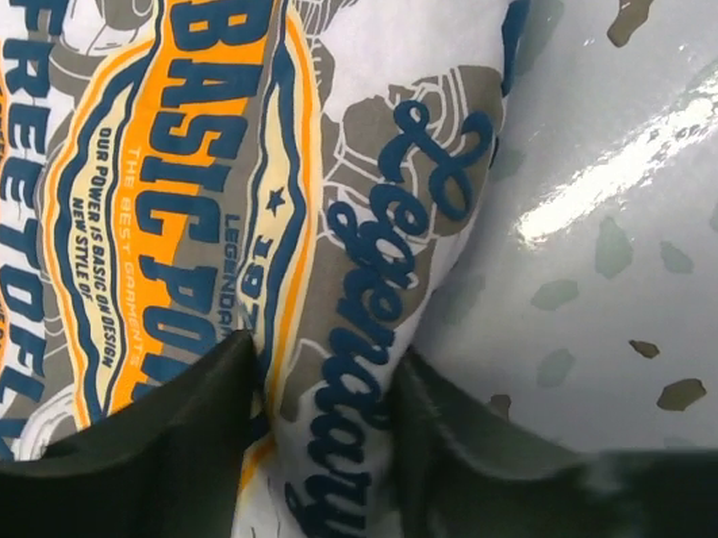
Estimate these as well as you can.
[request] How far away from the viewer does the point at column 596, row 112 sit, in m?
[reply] 0.128 meters
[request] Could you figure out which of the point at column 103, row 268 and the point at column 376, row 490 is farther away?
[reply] The point at column 103, row 268
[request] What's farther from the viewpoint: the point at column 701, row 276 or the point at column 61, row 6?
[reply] The point at column 61, row 6
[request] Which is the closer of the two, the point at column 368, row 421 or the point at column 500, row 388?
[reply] The point at column 368, row 421
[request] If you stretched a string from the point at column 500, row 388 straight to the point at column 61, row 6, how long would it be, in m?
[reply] 0.191 meters
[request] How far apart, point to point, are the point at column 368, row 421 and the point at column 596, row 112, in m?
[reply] 0.092 meters
